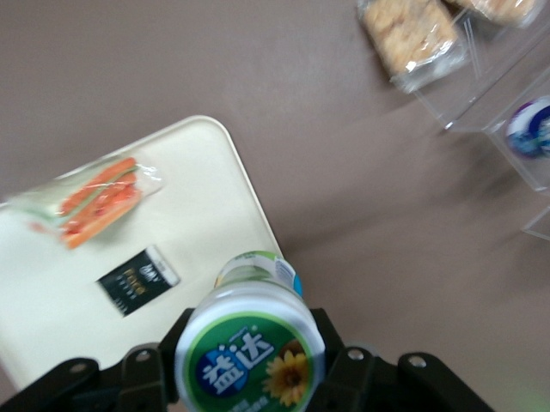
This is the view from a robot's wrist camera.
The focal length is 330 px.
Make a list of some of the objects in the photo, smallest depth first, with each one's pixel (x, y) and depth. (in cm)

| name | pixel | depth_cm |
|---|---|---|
| orange packaged snack | [76, 206] | 30.1 |
| clear plastic container | [508, 69] | 35.3 |
| black packet | [143, 278] | 37.4 |
| white tray | [207, 212] | 38.7 |

